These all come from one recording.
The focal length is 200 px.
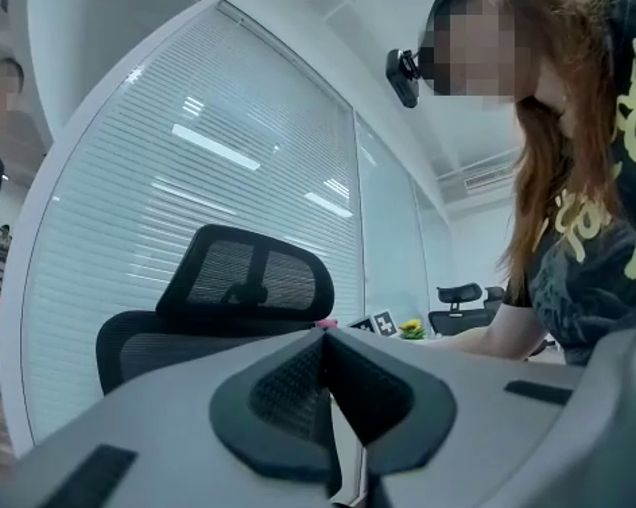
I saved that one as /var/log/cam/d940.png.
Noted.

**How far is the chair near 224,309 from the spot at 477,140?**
368.6 centimetres

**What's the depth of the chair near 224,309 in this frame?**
35.2 centimetres

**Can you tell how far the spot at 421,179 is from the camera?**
220.6 centimetres

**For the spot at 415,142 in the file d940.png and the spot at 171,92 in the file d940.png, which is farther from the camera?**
the spot at 415,142 in the file d940.png

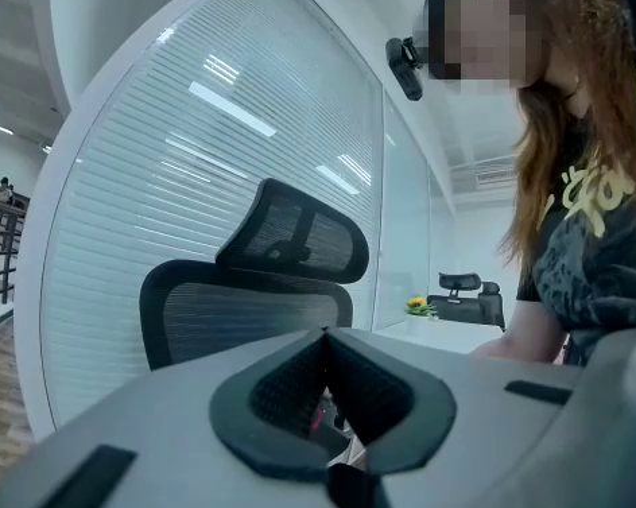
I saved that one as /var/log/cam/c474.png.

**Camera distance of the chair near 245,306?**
40.2 centimetres

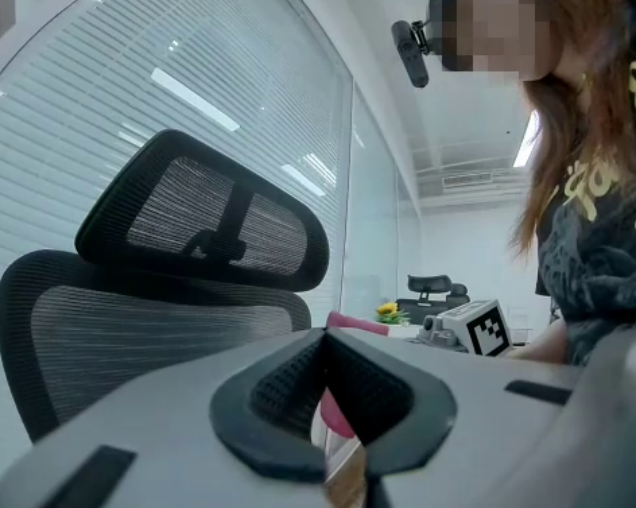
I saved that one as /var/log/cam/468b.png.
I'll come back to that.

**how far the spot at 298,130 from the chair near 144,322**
69.4 centimetres

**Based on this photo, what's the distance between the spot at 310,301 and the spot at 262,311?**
29.6 centimetres

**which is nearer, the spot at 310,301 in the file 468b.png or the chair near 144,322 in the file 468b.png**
the chair near 144,322 in the file 468b.png

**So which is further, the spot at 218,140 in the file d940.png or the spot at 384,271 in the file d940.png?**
the spot at 384,271 in the file d940.png

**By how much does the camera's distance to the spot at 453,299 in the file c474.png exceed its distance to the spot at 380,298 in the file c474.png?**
43.8 centimetres

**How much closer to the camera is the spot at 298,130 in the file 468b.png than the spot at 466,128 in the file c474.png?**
154.5 centimetres

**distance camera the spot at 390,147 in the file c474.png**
110.4 centimetres

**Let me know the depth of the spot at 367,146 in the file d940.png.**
125.0 centimetres

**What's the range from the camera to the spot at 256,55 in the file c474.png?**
44.8 centimetres

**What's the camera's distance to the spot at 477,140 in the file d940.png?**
229.6 centimetres

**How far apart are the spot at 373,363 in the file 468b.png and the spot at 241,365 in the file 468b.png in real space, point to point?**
5.2 centimetres

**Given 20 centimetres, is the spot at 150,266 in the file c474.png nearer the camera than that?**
no

